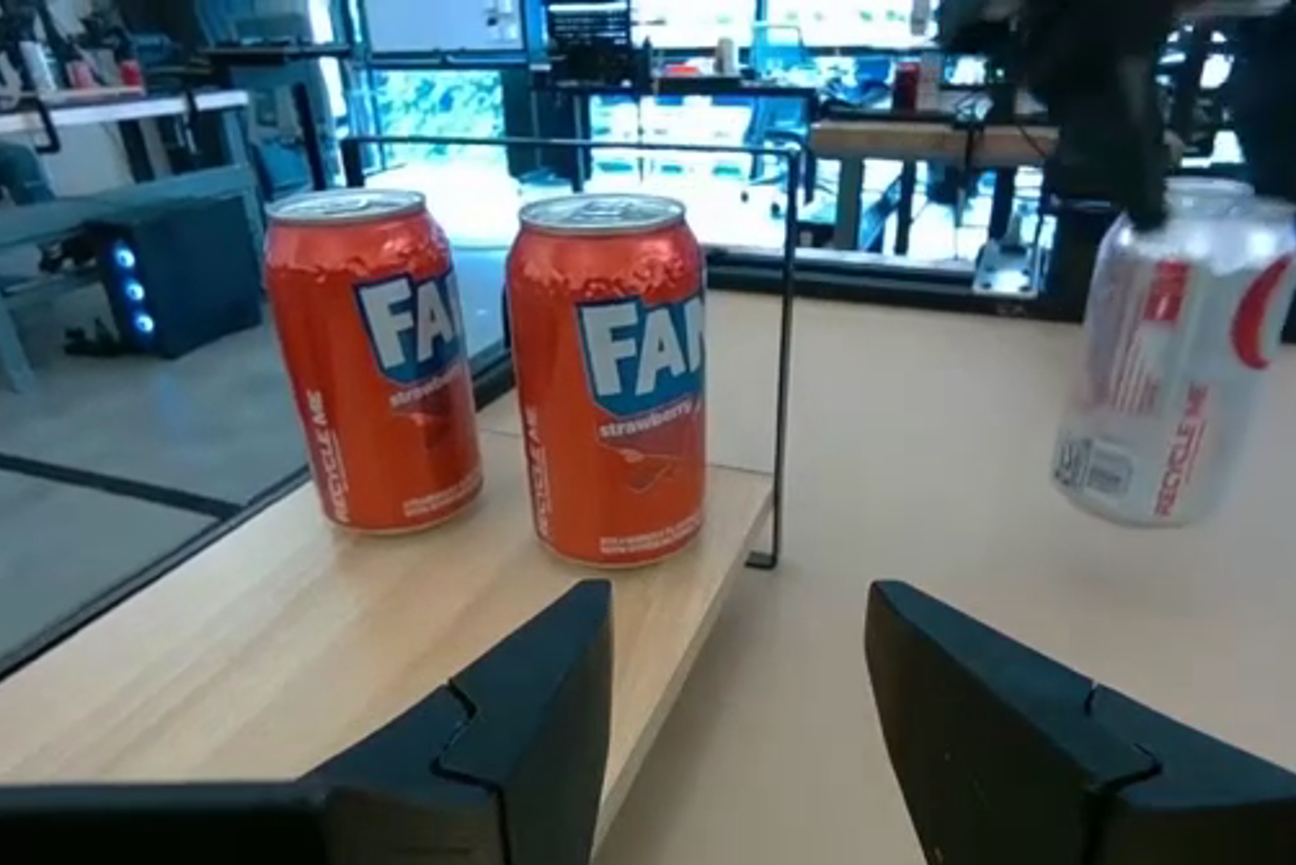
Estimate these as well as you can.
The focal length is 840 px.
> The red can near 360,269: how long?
roughly 5.0 in
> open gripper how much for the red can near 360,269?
roughly 2.4 in
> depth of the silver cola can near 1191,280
roughly 10.9 in
